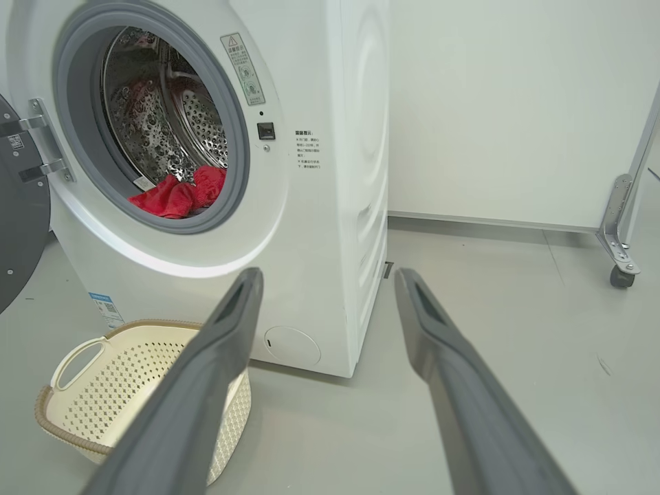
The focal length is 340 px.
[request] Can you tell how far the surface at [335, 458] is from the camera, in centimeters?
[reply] 49.2
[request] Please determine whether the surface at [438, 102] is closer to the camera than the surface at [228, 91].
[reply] no
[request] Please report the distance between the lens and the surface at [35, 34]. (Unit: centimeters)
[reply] 46.4
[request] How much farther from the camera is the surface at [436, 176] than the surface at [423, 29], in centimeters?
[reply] 14.3
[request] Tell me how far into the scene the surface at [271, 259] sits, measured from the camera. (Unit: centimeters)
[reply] 51.1
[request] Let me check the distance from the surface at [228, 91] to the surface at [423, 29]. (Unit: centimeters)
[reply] 59.9
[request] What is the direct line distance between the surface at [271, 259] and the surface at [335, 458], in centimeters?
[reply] 32.0
